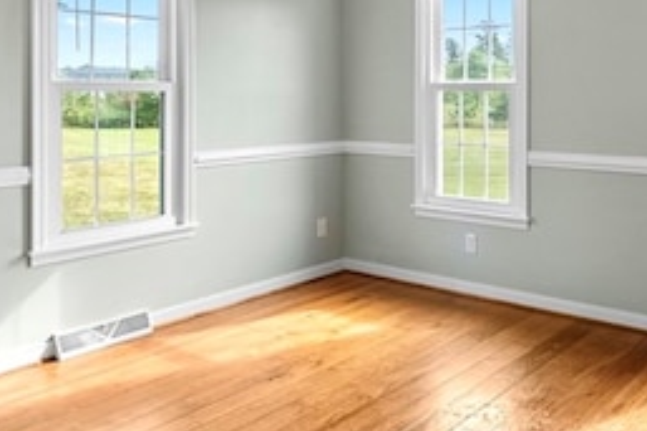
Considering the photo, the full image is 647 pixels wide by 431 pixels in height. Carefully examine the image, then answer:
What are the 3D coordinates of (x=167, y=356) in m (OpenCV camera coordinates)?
(-0.70, 0.64, 3.83)

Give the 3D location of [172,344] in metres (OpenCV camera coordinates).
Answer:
(-0.71, 0.61, 4.00)

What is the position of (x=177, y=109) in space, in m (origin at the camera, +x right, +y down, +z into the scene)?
(-0.80, -0.63, 4.23)

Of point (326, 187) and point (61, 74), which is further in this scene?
point (326, 187)

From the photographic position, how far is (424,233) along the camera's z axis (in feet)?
15.5

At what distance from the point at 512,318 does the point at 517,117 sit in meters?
1.16

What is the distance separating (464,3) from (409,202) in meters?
1.38

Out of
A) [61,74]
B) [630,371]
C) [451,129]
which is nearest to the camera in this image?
[630,371]

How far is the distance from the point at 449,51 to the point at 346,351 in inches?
78.9

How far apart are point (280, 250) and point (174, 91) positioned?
4.13ft

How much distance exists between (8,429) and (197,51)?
207 centimetres

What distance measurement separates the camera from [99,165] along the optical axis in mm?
4028

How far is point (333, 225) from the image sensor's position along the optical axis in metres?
5.16

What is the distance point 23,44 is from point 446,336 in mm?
2518

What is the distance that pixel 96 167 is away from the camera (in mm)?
4020

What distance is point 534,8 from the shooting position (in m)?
3.86

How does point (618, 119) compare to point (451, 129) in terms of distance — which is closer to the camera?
point (618, 119)

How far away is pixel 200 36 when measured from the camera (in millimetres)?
4214

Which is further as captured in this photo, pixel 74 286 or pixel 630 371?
pixel 74 286

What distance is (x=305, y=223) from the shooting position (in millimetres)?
4965

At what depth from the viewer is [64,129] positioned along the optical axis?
383 cm

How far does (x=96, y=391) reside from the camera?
3470 millimetres

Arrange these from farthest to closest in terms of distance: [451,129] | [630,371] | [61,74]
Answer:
[451,129], [61,74], [630,371]
